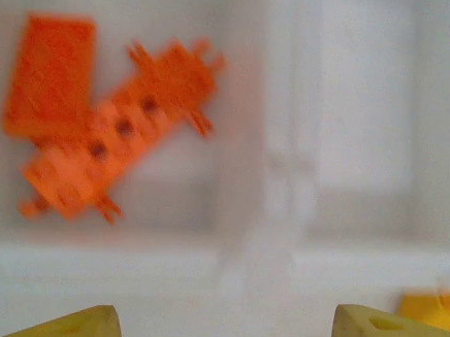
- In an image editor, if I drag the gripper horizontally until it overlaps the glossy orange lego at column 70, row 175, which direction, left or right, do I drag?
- Left.
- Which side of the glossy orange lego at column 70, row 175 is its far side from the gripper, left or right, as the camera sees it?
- Left.
